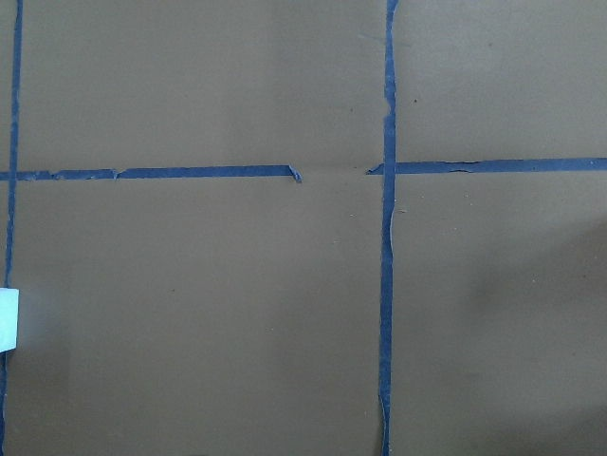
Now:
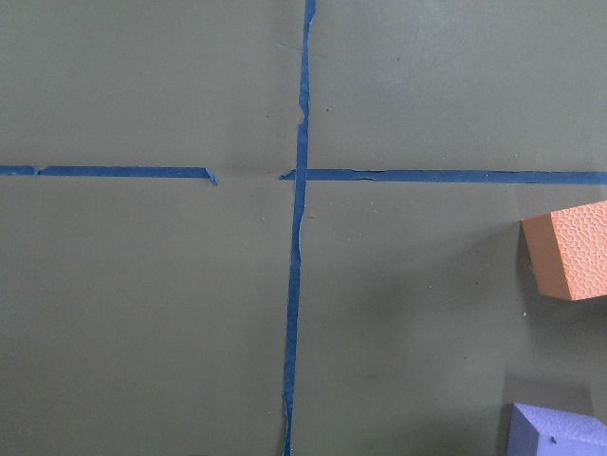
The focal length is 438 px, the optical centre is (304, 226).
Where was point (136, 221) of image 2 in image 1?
[219, 222]
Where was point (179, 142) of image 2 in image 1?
[260, 140]
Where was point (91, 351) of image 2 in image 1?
[179, 353]
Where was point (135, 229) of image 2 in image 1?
[218, 230]
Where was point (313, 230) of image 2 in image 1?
[404, 225]
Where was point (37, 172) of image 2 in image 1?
[116, 175]
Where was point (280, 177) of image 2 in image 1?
[367, 171]
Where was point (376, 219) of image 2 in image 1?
[472, 213]
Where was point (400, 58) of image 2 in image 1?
[492, 43]
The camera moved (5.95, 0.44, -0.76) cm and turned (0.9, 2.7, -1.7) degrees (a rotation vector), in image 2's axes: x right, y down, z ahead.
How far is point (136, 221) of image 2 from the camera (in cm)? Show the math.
Match in image 1: (219, 222)
Lens distortion: small
With the camera's turn undone = (219, 222) rotated by (-0.9, -2.7, 1.7) degrees = (197, 226)
Shift in x = 197 − 136 = 61 px
Pixels from centre = 197 − 304 = -107 px
Depth = (focal length × move right − pixels from centre × move ahead) ÷ shift = (438 × 5.95 − (-107) × (-0.76)) ÷ 61 = (2606.1 − 81.32) ÷ 61 = 2524.78 ÷ 61 = 41.4 cm
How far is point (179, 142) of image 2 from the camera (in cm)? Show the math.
Match in image 1: (260, 140)
Lens distortion: small
With the camera's turn undone = (260, 140) rotated by (-0.9, -2.7, 1.7) degrees = (242, 145)
Shift in x = 242 − 179 = 63 px
Pixels from centre = 242 − 304 = -62 px
Depth = (focal length × move right − pixels from centre × move ahead) ÷ shift = (438 × 5.95 − (-62) × (-0.76)) ÷ 63 = (2606.1 − 47.12) ÷ 63 = 2558.98 ÷ 63 = 40.6 cm
